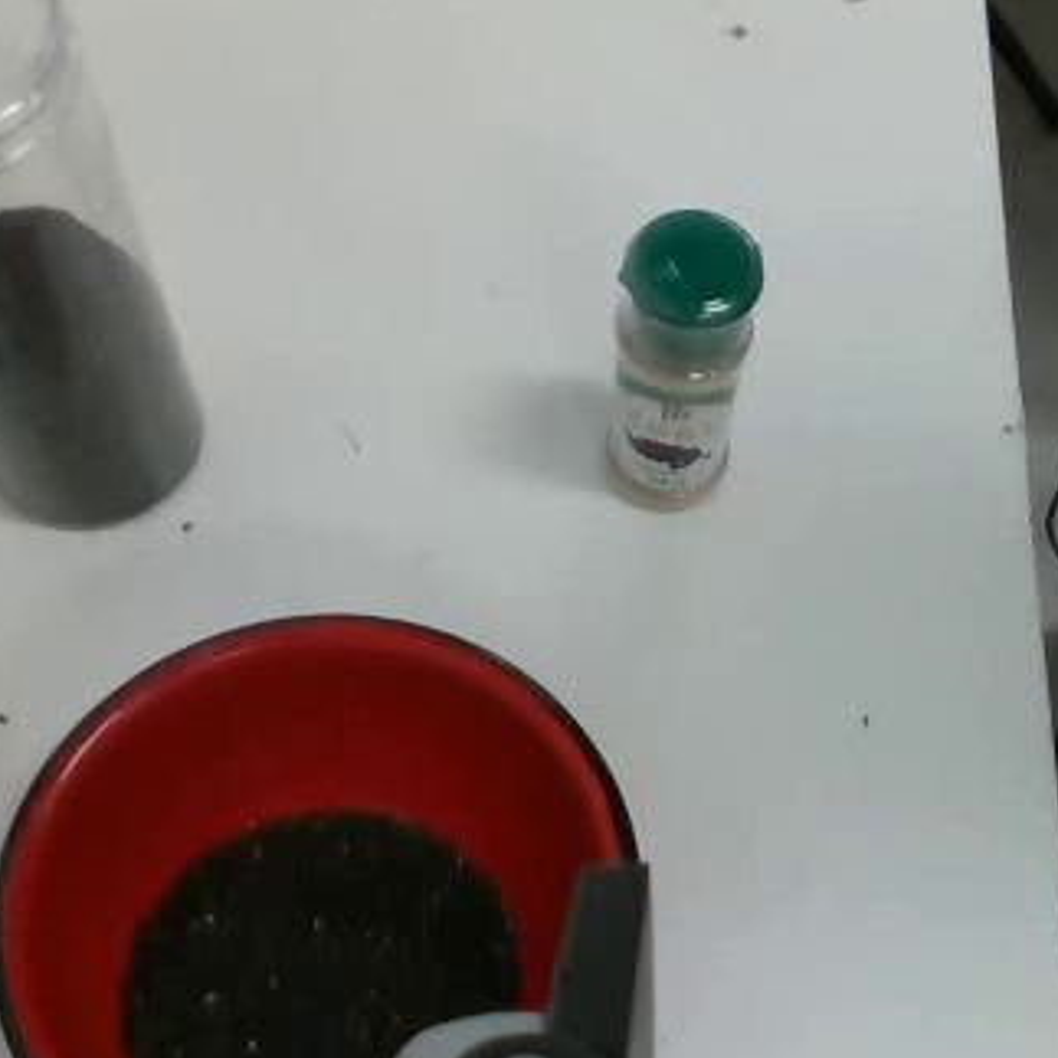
**Question:** what's the real distance the green cap seen at x=692, y=266 to the red bowl seen at x=280, y=718
No need to be exact.
**Answer:** The estimated distance from the red bowl seen at x=280, y=718 to the green cap seen at x=692, y=266 is 6 in.

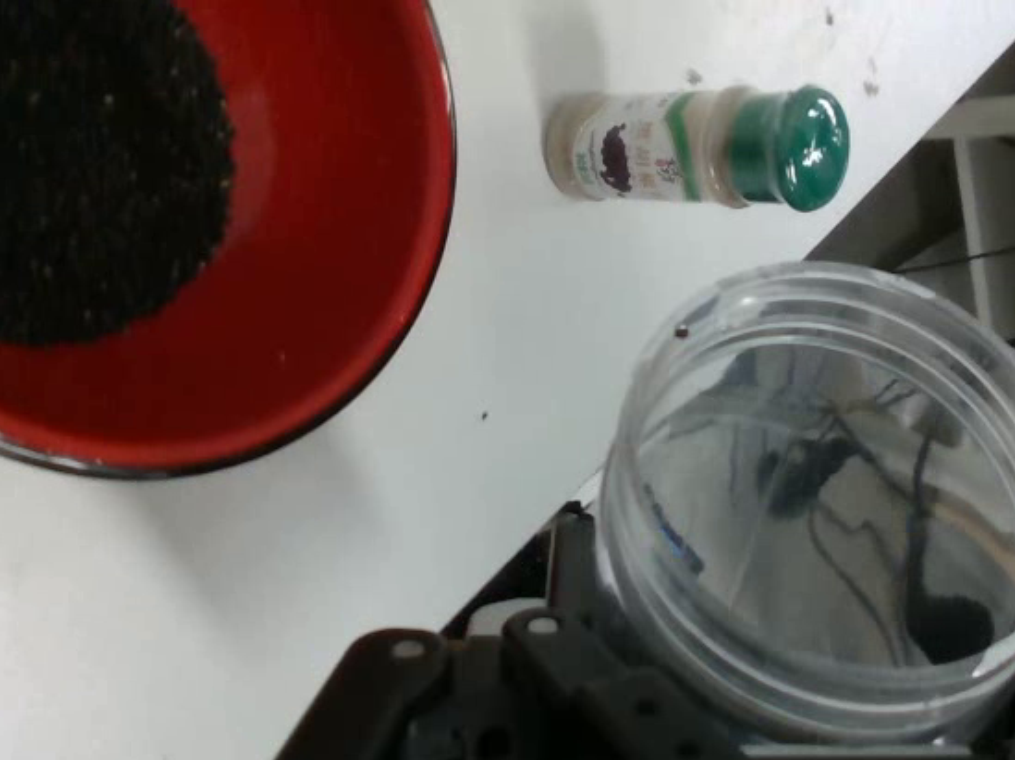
**Question:** what's the real distance the red bowl seen at x=291, y=322 to the jar seen at x=738, y=147
No need to be exact.
**Answer:** The estimated distance from the jar seen at x=738, y=147 to the red bowl seen at x=291, y=322 is 6 in.

